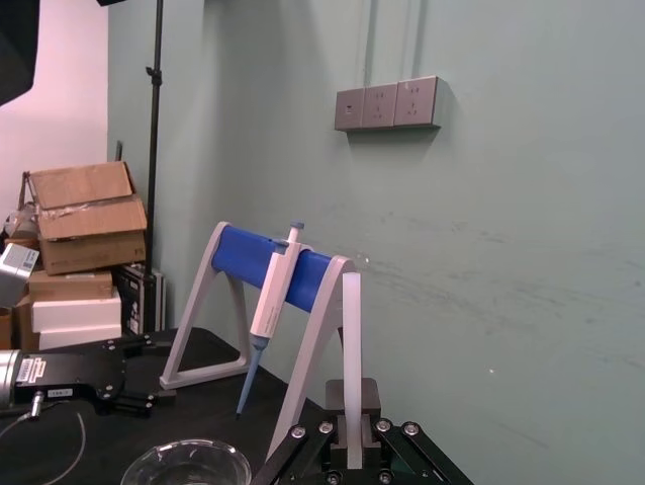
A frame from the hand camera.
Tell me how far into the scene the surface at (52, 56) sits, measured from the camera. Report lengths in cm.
About 210.2 cm

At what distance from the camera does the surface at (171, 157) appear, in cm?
About 166.7 cm

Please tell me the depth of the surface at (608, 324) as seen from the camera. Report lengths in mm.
About 569 mm

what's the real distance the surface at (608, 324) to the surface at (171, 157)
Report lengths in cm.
About 158.9 cm

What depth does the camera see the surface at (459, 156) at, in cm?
About 73.7 cm

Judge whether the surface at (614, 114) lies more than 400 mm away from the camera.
Yes

